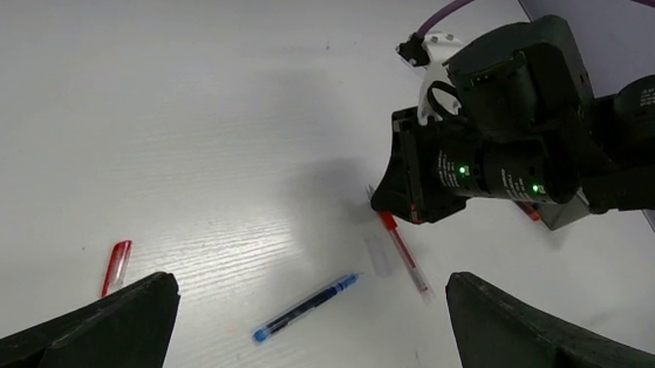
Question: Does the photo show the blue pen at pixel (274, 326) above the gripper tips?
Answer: No.

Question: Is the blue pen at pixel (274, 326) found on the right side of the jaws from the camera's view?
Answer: No.

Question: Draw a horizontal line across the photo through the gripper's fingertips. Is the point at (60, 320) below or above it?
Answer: Below.

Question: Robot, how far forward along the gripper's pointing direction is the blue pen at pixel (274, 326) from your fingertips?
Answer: Approximately 0.098 m.

